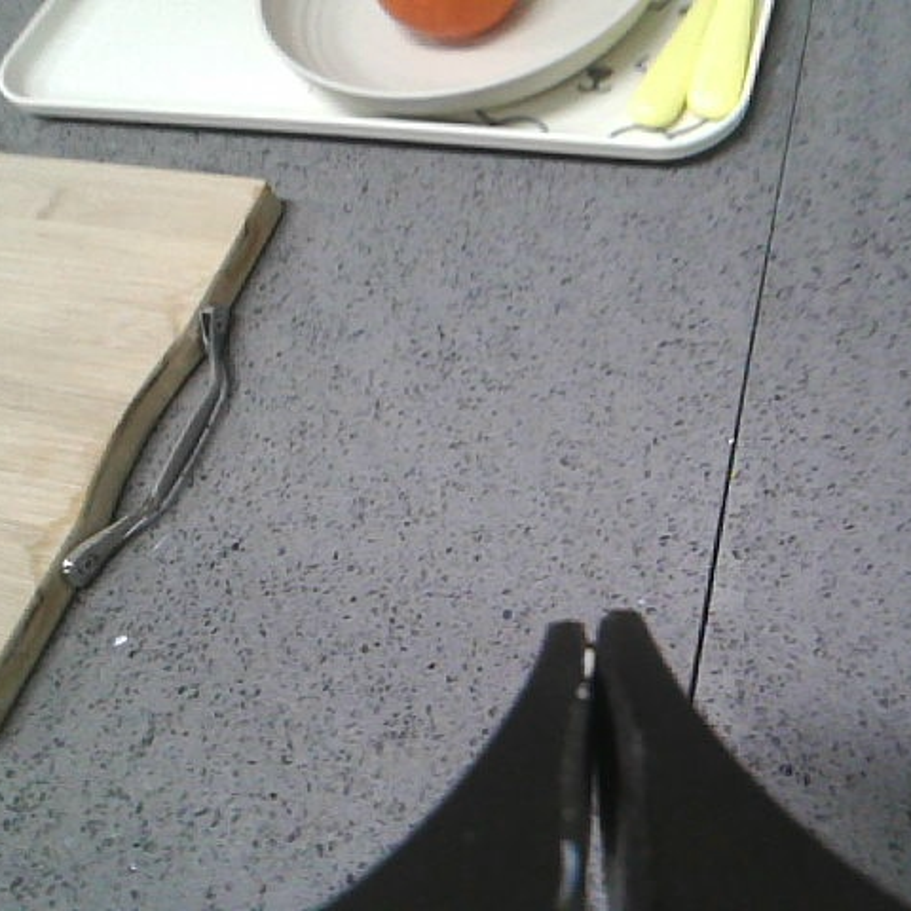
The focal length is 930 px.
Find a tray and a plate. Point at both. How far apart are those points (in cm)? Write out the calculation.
Tray: at (143, 61), depth ≈ 48.0 cm
Plate: at (344, 46), depth ≈ 46.1 cm
Difference in the image plane ≈ 10.7 cm
Depth difference = 48.0 − 46.1 = 1.9 cm
Straight-line distance = √(difference in the image plane² + depth difference²) = √(10.7² + 1.9²) = 10.9 cm
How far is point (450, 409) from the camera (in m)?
0.35
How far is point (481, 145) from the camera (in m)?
0.41
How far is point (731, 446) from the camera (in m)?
0.32
